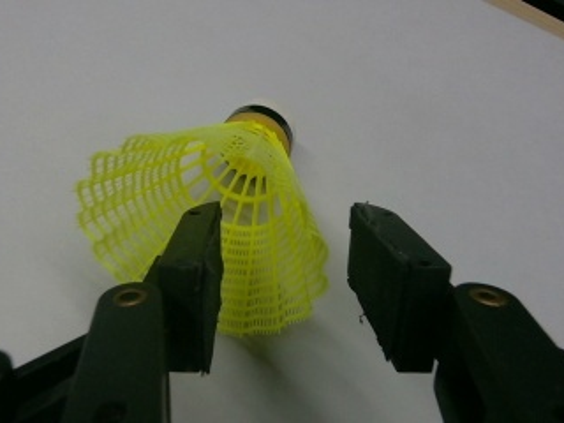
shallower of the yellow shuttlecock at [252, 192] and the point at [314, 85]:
The yellow shuttlecock at [252, 192].
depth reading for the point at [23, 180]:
12.8 centimeters.
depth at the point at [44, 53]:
16.3 centimeters.
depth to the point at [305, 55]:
20.0 centimeters.
